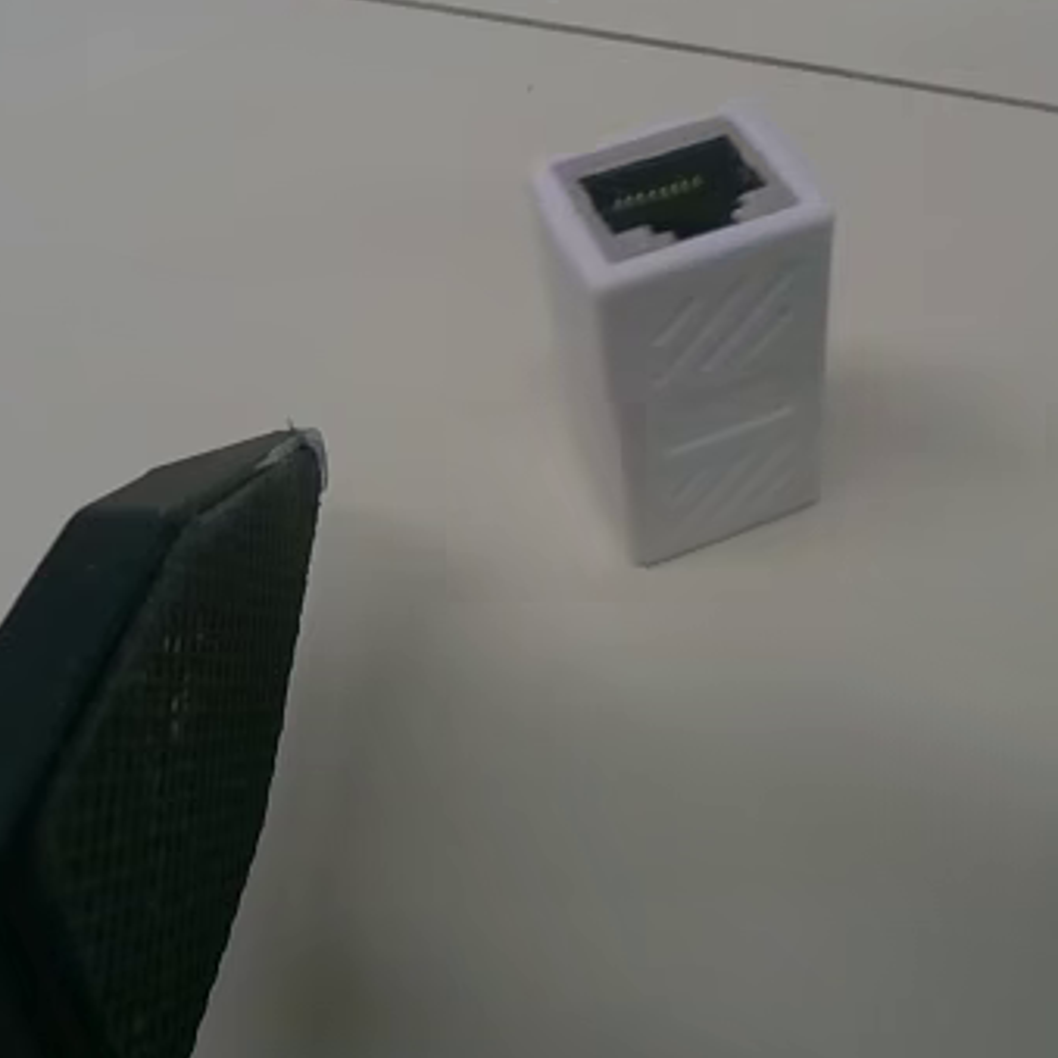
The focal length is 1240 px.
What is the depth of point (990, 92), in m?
0.165
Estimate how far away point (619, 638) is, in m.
0.109
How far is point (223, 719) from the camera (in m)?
0.075
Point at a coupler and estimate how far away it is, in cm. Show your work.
Location: (691, 335)
Endpoints: (595, 363), (827, 300)
Apparent size = √((827 - 595)² + (363 - 300)²) = 240 px
Actual size ≈ 1.9 cm
Depth = focal length × actual size / apparent size = 1240 × 1.9 / 240 = 9.8 cm
